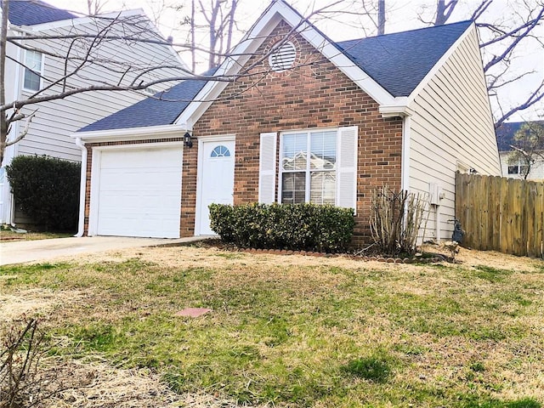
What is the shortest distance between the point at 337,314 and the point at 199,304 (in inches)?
52.0

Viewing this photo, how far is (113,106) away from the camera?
1702 centimetres

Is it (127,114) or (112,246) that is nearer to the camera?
(112,246)

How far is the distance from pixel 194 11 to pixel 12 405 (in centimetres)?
1266

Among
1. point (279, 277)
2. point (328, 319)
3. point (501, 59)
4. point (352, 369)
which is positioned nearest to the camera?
point (352, 369)

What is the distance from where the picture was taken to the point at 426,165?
31.0ft

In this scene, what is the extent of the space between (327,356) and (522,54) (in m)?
22.5

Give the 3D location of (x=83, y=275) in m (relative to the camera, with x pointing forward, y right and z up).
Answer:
(5.55, -2.25, -0.86)

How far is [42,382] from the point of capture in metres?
2.69

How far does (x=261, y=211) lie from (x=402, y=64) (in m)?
4.64

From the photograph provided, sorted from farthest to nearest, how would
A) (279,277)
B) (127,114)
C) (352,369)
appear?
(127,114) > (279,277) > (352,369)

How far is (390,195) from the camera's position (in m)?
8.12

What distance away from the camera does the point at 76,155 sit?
15.6m

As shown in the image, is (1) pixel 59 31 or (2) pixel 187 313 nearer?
(2) pixel 187 313

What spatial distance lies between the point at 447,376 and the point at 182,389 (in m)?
1.63

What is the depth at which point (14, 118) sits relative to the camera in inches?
95.1

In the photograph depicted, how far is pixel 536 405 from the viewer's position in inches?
99.3

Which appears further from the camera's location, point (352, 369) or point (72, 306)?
point (72, 306)

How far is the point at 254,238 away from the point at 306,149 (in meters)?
2.18

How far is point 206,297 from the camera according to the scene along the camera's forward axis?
469 cm

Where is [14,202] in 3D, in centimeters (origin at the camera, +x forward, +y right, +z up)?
(1394, -775, 4)

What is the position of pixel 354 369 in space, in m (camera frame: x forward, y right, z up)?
(2.97, 0.53, -1.06)

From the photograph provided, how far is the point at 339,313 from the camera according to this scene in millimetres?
4188
